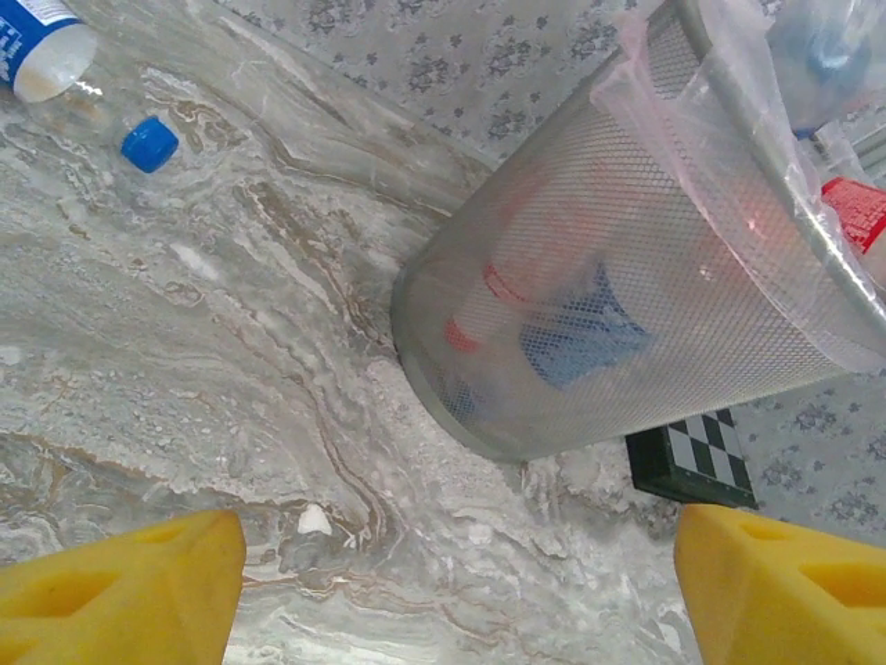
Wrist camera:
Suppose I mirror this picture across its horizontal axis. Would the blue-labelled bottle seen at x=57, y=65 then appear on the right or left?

left

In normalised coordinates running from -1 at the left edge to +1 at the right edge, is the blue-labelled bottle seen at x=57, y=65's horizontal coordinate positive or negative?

negative

